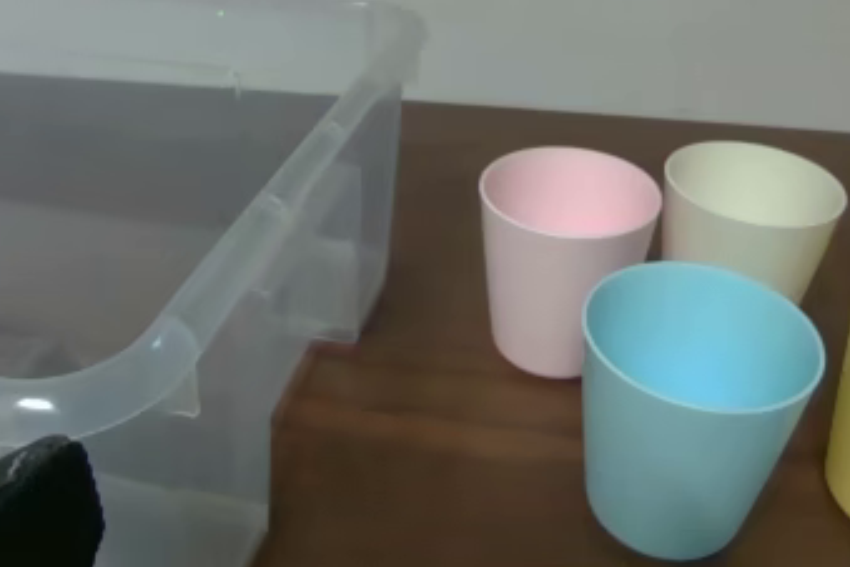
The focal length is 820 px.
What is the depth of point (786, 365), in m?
0.281
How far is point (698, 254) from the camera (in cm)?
34.8
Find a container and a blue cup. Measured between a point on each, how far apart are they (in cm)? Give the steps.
Container: pixel (38, 179), depth: about 43.5 cm
Blue cup: pixel (708, 357), depth: about 30.7 cm
Gap across the image: about 33.0 cm
Depth gap = 43.5 - 30.7 = 12.8 cm
Straight-line distance = sqrt(gap across the image^2 + depth gap^2) = sqrt(33.0^2 + 12.8^2) = 35.4 cm
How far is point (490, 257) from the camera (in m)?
0.344
